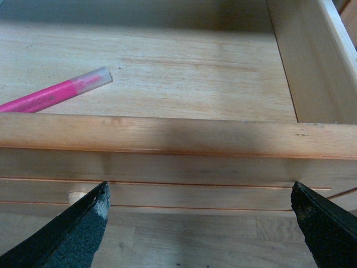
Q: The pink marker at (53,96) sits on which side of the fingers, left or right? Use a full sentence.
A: From the hand's current position, the pink marker at (53,96) is to the left.
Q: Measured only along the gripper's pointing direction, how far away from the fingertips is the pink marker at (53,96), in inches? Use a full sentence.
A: The along-axis distance from the fingertips to the pink marker at (53,96) works out to 4.6 in.
